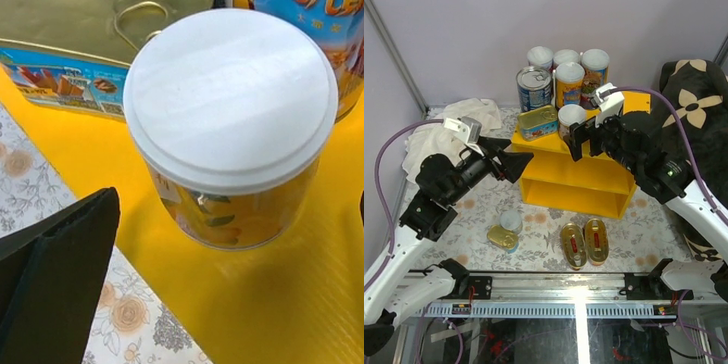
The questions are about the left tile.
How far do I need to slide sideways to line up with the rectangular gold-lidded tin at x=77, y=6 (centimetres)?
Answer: left 6.9 cm
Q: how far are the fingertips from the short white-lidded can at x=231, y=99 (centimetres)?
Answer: around 3.9 cm
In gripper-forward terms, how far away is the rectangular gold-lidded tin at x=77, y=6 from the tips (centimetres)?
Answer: around 7.6 cm
